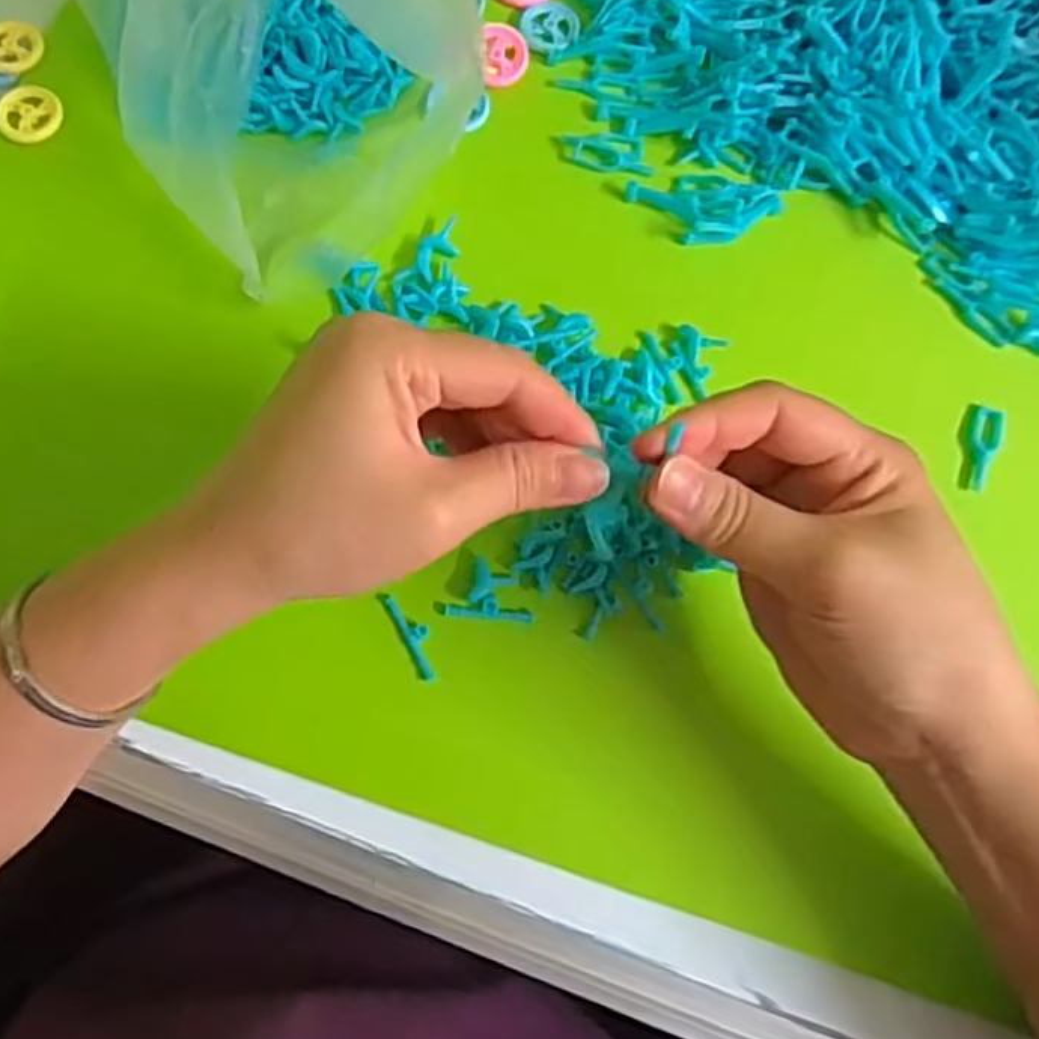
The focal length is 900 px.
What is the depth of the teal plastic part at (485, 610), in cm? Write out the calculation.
Endpoints: (435, 606), (534, 615)
Real span ≈ 3.7 cm
Apparent span = √((534 - 435)² + (615 - 606)²) = 99 px
Depth = focal length × real span / apparent span = 900 × 3.7 / 99 = 33.6 cm
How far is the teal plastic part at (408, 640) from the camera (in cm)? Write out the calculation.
Endpoints: (389, 593), (434, 680)
Real span ≈ 3.7 cm
Apparent span = √((434 - 389)² + (680 - 593)²) = 98 px
Depth = focal length × real span / apparent span = 900 × 3.7 / 98 = 34.0 cm
